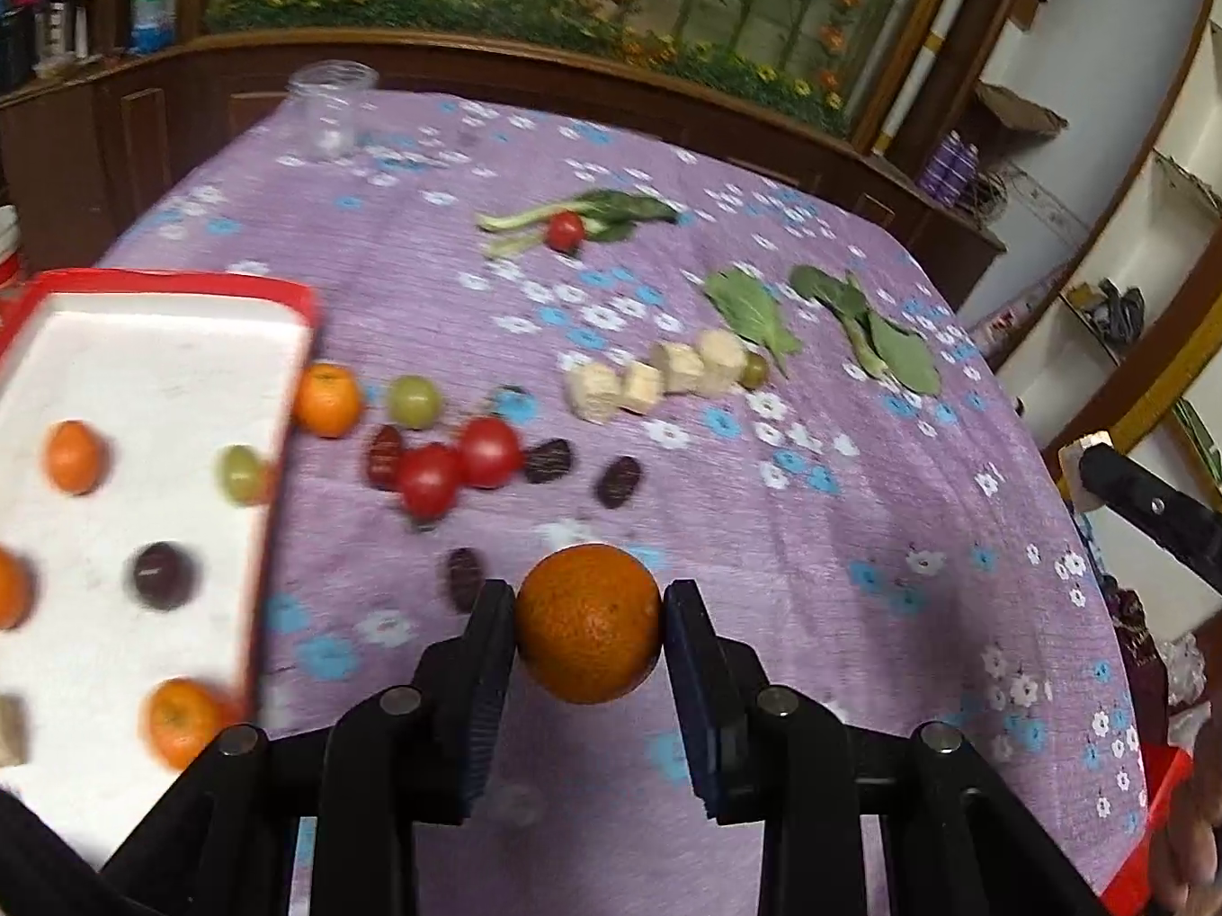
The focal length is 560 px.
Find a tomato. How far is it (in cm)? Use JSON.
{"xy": [492, 455], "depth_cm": 24.2}
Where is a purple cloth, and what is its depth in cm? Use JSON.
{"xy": [887, 540], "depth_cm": 30.5}
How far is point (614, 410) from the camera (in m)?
0.300
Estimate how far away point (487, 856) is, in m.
0.155
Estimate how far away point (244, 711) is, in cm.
14.9
